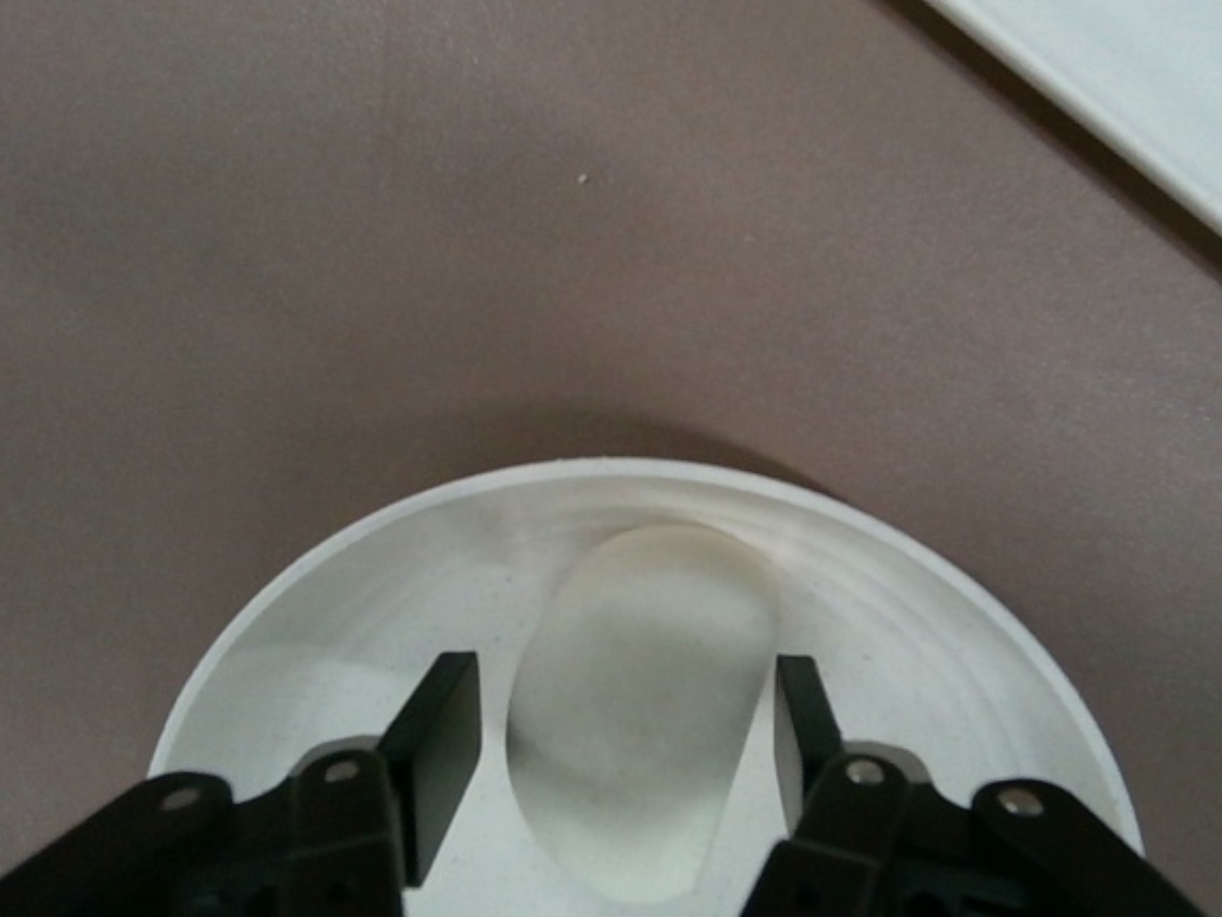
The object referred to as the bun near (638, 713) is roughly 6.2 centimeters long.
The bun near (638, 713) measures 4.2 centimeters across.
